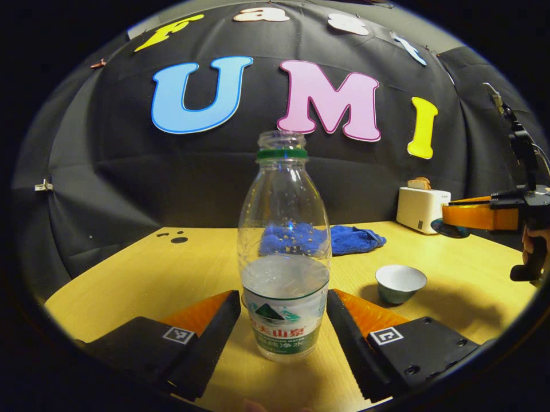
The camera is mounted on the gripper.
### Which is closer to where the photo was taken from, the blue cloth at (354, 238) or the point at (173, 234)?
the blue cloth at (354, 238)

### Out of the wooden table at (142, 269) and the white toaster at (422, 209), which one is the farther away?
the white toaster

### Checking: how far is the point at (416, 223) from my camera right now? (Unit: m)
0.52 meters

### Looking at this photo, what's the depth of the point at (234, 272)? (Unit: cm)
33 centimeters

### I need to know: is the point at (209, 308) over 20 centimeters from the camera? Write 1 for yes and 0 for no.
0

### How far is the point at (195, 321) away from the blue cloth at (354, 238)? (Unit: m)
0.41 meters

